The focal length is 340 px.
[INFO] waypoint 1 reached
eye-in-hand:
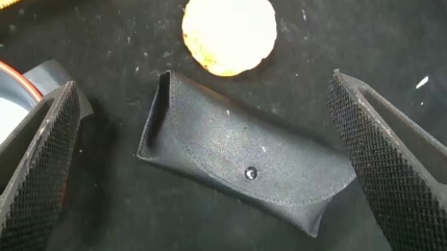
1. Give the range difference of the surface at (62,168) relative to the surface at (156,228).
approximately -16.0 centimetres
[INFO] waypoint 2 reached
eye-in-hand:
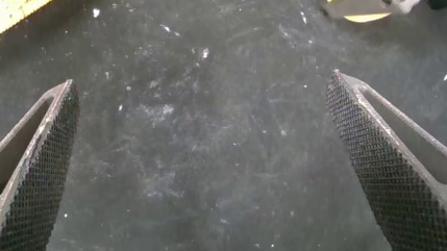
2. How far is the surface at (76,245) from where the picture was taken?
approximately 21.2 centimetres
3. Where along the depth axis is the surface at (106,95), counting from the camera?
approximately 23.5 centimetres
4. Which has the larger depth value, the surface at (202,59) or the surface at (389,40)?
the surface at (389,40)
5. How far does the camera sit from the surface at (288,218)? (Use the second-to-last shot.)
approximately 28.2 centimetres
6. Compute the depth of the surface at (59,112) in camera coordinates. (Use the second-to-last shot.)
approximately 9.3 centimetres
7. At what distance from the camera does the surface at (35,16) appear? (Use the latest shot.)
approximately 22.9 centimetres
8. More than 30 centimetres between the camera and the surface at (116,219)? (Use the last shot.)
no
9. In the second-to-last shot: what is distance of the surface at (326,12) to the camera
approximately 35.3 centimetres
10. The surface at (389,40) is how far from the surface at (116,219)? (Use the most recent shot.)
approximately 27.8 centimetres
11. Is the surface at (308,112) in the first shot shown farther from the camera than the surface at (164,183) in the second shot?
yes
